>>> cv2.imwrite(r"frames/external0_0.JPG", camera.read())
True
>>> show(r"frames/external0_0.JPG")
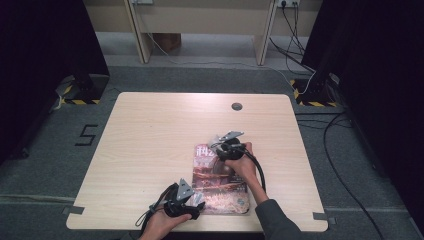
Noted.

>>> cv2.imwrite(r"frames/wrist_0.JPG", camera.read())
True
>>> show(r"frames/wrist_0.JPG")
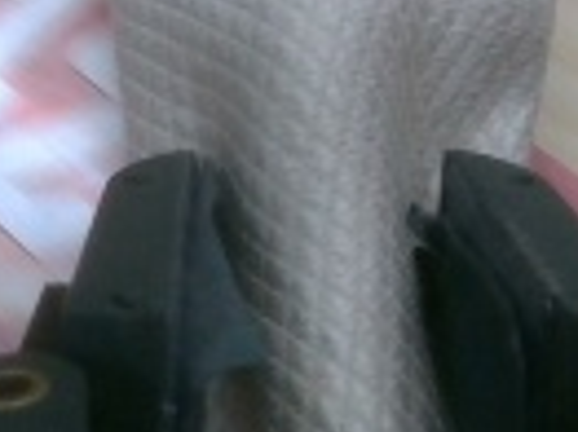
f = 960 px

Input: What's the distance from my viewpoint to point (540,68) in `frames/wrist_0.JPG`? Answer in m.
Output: The photo places point (540,68) in `frames/wrist_0.JPG` at a depth of 0.119 m.
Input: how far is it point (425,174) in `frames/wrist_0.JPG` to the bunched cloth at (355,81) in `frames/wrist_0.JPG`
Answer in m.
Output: The distance separating point (425,174) in `frames/wrist_0.JPG` and the bunched cloth at (355,81) in `frames/wrist_0.JPG` is roughly 0.015 m.
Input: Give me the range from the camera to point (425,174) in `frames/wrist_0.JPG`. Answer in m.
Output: Point (425,174) in `frames/wrist_0.JPG` sits 0.102 m from the camera.
